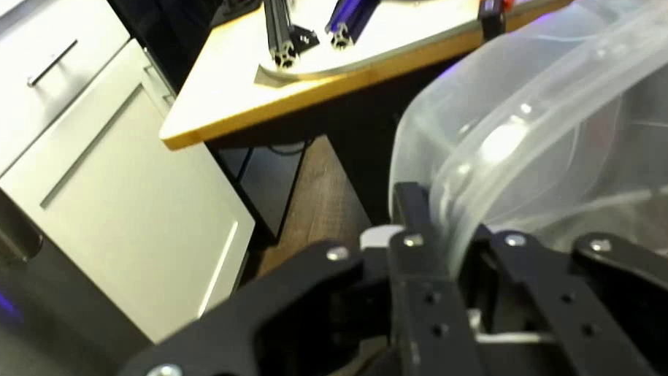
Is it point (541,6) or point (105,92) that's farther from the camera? point (105,92)
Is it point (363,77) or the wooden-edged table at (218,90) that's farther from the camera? wooden-edged table at (218,90)
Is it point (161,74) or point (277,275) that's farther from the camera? point (161,74)
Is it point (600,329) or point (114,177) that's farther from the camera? point (114,177)
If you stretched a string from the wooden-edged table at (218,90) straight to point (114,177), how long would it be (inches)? 22.0
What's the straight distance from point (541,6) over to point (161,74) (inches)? 38.5
